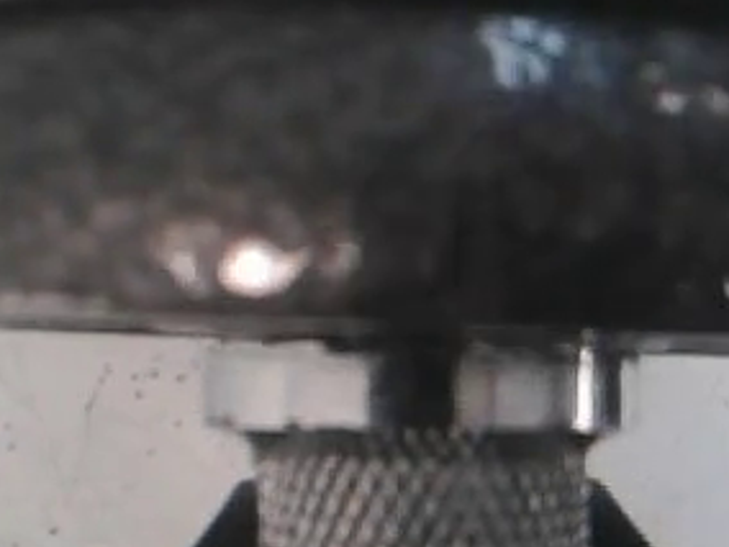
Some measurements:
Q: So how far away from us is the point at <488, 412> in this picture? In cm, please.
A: Approximately 8.1 cm.
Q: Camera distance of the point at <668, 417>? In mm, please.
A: Estimated at 160 mm.
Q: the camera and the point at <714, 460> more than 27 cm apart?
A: No
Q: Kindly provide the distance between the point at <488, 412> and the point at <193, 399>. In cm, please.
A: 5.8 cm
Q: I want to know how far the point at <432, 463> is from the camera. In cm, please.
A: Estimated at 8.1 cm.
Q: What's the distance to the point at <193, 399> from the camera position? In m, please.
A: The depth is 0.133 m.
